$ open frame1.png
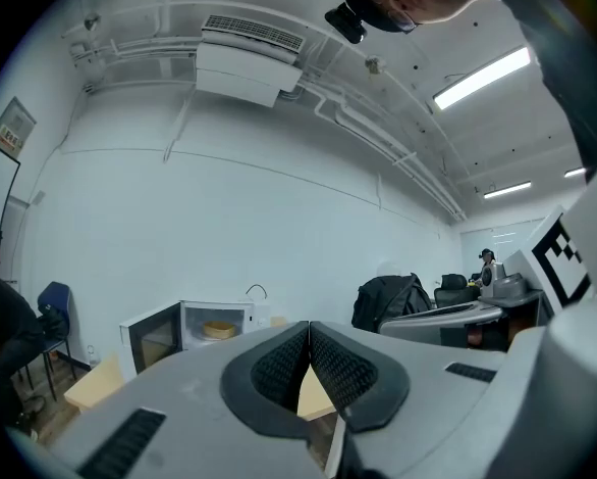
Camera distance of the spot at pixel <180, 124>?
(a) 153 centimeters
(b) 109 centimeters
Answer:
(b)
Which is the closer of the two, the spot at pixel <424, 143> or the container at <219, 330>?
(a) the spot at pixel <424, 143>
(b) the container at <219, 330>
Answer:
(b)
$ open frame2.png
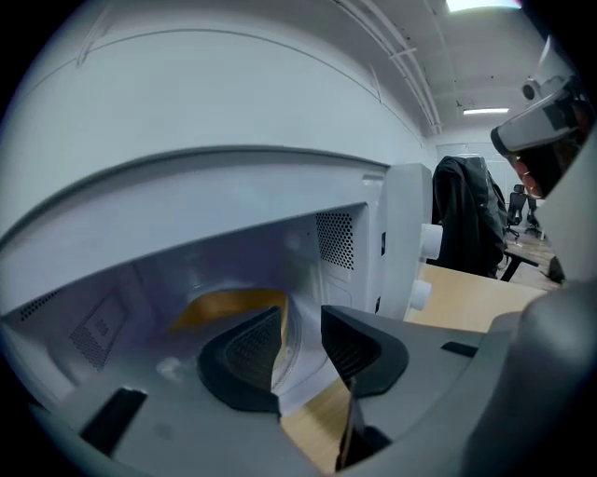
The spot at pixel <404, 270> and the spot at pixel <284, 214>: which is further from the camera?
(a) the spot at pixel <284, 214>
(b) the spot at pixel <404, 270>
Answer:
(b)
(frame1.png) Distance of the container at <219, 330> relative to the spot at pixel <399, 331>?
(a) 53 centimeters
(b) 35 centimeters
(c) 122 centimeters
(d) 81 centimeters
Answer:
(d)
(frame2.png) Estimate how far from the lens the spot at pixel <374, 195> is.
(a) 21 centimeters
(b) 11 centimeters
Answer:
(b)
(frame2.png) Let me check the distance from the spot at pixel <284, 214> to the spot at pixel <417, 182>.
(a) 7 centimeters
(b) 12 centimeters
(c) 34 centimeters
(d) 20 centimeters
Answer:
(b)
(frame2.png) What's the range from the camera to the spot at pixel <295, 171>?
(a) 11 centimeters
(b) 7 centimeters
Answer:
(b)
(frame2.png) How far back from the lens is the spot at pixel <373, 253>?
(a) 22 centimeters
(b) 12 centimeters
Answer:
(b)
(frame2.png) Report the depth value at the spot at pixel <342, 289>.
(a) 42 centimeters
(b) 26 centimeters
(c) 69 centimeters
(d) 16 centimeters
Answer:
(d)
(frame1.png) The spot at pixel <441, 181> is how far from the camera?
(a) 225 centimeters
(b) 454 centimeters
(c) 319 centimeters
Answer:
(a)
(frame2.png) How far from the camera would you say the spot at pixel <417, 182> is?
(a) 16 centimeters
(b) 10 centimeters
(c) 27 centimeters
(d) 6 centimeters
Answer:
(b)
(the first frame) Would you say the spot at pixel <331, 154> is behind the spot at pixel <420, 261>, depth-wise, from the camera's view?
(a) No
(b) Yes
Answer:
(a)
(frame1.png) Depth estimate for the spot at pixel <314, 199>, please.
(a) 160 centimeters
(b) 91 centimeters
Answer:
(a)
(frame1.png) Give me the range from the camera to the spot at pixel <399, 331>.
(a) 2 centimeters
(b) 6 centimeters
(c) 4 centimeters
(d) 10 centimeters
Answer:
(d)
